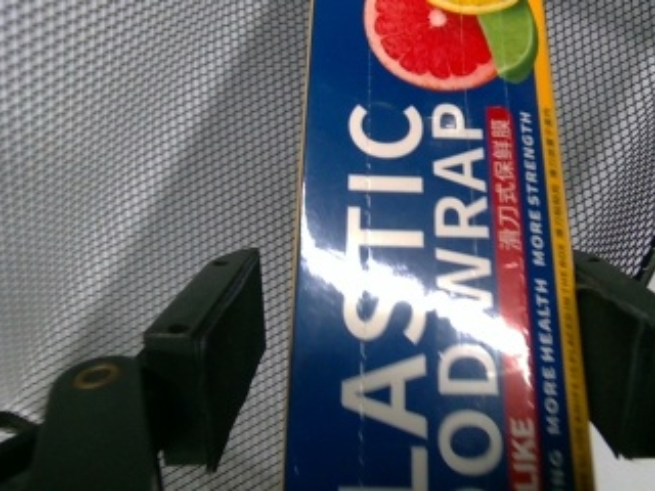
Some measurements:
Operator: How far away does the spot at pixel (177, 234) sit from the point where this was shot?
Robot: about 7.9 in
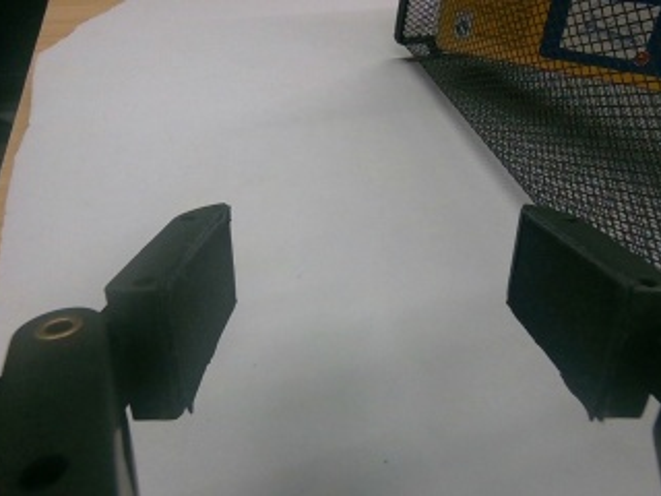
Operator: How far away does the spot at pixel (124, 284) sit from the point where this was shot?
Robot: about 2.9 in
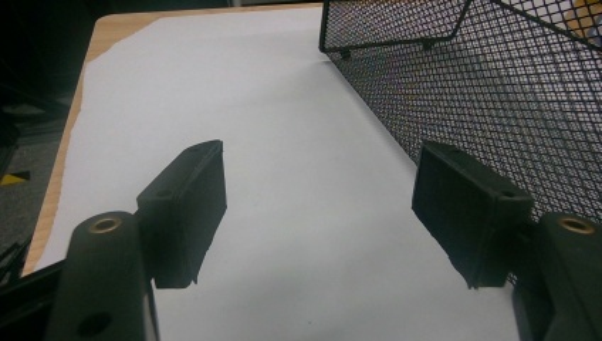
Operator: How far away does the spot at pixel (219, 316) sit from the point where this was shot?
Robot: about 5.9 in
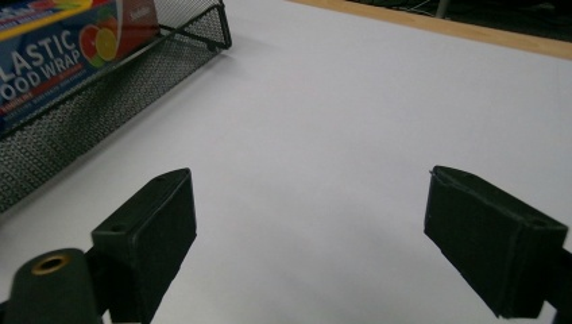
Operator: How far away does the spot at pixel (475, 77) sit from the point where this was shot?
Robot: about 11.2 in
